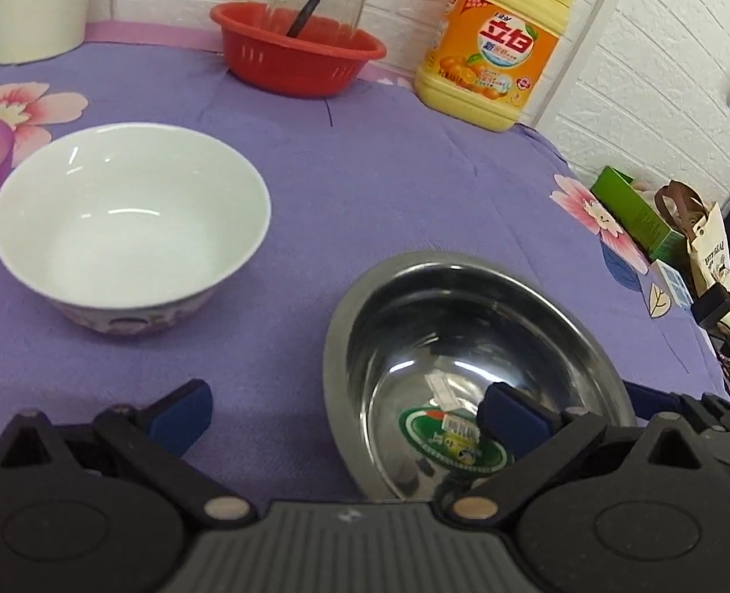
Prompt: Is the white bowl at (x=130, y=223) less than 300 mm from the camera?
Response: yes

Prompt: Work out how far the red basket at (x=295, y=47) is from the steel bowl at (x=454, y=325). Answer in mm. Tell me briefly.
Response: About 272 mm apart.

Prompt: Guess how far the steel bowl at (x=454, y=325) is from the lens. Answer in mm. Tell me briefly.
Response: Around 187 mm.

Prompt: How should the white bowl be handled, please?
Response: Gently by the rim, as it may break.

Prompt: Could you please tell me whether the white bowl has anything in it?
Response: The white bowl appears to be empty.

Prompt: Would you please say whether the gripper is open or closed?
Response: It is open.

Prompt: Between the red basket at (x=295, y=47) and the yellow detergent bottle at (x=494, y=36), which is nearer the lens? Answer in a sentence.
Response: The red basket is nearer the lens.

